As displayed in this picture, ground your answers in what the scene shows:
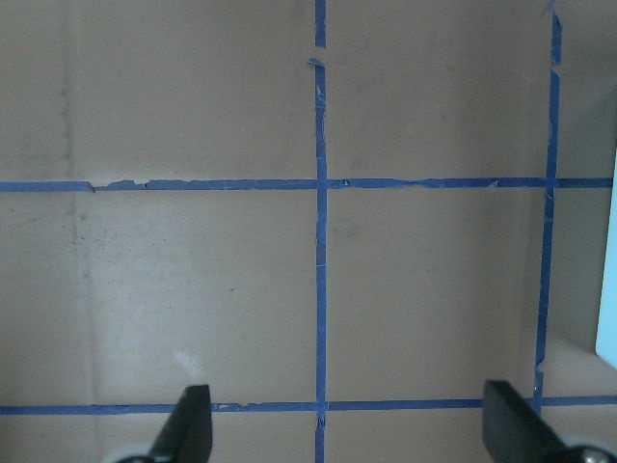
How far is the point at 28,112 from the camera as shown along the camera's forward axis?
17.42 inches

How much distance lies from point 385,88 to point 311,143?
9.1cm

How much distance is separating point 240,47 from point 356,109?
12.9 centimetres

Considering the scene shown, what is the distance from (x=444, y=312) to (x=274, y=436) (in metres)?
0.231

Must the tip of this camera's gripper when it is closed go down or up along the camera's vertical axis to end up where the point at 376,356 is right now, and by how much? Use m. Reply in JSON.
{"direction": "down", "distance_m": 0.078}

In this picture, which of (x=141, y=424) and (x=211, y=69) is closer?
(x=211, y=69)

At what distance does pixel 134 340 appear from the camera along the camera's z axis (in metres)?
0.473

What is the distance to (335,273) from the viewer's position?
46.9cm

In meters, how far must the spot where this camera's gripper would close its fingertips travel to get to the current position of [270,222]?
0.313

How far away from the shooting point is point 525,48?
0.445m

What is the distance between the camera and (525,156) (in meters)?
0.458

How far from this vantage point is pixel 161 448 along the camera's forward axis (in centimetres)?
11.0

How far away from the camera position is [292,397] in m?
0.485

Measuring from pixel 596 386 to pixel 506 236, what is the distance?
0.202m

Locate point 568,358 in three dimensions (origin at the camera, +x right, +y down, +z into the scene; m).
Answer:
(0.278, 0.142, 0.486)

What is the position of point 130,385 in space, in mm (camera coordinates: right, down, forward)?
(-198, 169, 479)

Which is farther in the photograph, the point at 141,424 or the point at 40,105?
the point at 141,424

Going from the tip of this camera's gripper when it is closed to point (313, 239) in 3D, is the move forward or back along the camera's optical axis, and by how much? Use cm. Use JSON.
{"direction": "forward", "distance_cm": 30.4}

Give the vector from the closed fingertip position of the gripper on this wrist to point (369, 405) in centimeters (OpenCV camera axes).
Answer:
(5.0, 13.4, 32.8)

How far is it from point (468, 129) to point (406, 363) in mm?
254

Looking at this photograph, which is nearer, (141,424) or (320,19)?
(320,19)

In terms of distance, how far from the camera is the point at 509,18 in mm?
441

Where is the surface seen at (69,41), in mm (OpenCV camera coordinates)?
(-240, -183, 435)

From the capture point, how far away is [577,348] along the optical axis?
485 millimetres

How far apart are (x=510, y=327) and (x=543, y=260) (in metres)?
0.079
